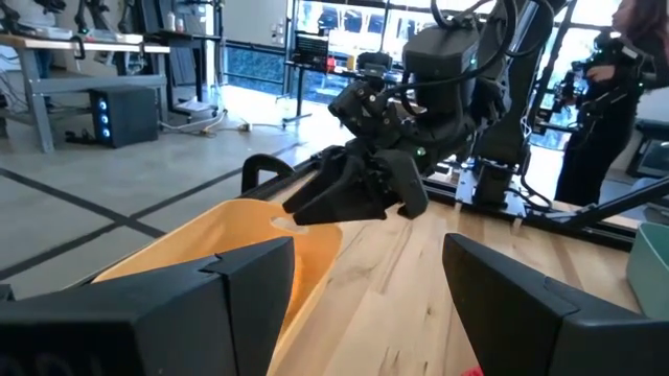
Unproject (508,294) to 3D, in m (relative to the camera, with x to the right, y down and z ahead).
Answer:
(0.036, 0.022, 0.071)

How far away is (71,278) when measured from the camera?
1.468 meters

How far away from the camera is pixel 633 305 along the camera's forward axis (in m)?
0.434

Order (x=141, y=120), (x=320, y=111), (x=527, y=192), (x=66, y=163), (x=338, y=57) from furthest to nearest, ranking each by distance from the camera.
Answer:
(x=320, y=111), (x=338, y=57), (x=141, y=120), (x=66, y=163), (x=527, y=192)

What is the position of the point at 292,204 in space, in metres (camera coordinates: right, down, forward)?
(-0.047, 0.013, 0.349)

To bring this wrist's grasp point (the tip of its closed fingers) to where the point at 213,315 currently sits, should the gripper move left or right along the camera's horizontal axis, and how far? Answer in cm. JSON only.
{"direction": "left", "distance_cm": 3.2}

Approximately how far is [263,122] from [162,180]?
1.833 metres

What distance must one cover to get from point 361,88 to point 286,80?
475.2 centimetres

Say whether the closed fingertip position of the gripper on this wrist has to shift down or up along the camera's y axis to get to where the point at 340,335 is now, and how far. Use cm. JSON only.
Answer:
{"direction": "down", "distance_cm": 12.3}

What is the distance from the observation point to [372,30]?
164.23 inches

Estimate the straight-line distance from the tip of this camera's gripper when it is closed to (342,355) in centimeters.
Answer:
23.9

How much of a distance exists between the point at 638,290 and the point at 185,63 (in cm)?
445.2

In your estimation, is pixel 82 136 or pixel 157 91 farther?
pixel 157 91

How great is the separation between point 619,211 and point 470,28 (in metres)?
0.473

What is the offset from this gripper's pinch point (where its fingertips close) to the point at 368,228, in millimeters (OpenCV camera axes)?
(38, 39, 426)

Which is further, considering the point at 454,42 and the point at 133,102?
the point at 133,102

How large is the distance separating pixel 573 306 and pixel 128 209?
2.371 metres

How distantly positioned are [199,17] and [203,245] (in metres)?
4.222

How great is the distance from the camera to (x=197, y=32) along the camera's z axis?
379.8cm

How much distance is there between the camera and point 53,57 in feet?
9.426

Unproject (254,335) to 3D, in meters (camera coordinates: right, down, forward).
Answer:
(-0.018, 0.030, 0.071)

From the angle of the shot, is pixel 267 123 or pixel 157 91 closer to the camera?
pixel 157 91

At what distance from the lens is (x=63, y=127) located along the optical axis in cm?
301.4

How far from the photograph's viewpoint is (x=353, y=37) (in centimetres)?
426.3

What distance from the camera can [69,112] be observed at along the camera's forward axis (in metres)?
2.852

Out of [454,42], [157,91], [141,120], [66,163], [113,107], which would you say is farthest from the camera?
[157,91]

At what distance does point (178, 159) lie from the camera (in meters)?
2.862
